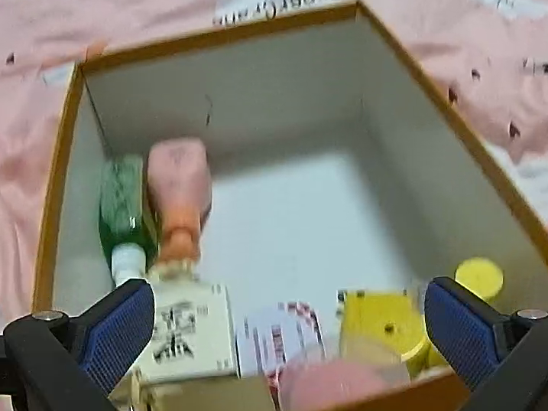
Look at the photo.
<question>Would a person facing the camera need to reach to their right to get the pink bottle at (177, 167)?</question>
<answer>yes</answer>
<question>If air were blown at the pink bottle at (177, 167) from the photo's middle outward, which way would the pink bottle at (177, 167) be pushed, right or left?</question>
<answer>left</answer>
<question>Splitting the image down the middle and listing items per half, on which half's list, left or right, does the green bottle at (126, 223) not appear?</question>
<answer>right</answer>
